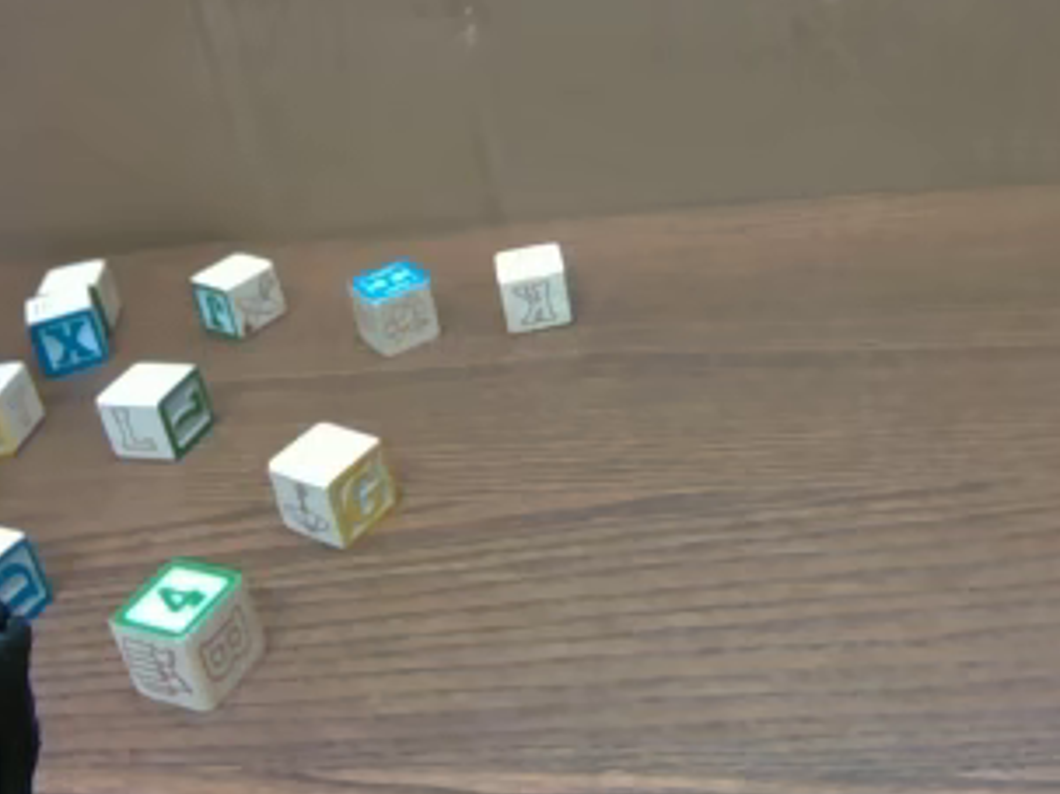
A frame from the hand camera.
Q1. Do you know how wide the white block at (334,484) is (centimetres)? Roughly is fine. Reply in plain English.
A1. I'd estimate 4 centimeters.

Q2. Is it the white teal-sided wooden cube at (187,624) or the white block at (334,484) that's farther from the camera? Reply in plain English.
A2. The farther one is the white block.

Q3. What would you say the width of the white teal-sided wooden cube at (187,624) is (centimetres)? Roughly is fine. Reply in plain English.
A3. 5 centimeters wide.

